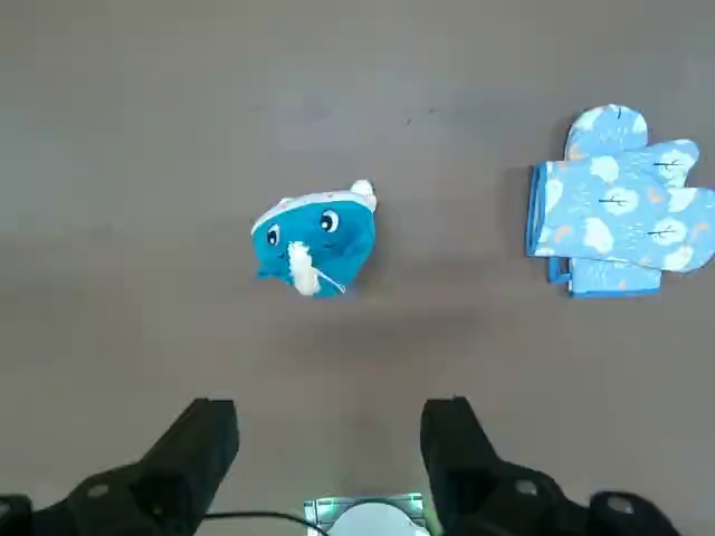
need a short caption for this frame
Gripper facing blue cloth items on a plain surface

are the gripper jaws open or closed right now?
open

How much distance separates the camera from the small blue doll at x=315, y=241? I need it in cm. No need to be exact.
Approximately 44 cm

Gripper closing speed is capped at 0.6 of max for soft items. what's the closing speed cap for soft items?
It's capped at 0.6 of max.

I'd like the distance from the camera to the table at x=134, y=134. I need it in cm. No need to be exact.
Approximately 59 cm

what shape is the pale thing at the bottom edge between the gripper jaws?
rounded, like a dome or disc

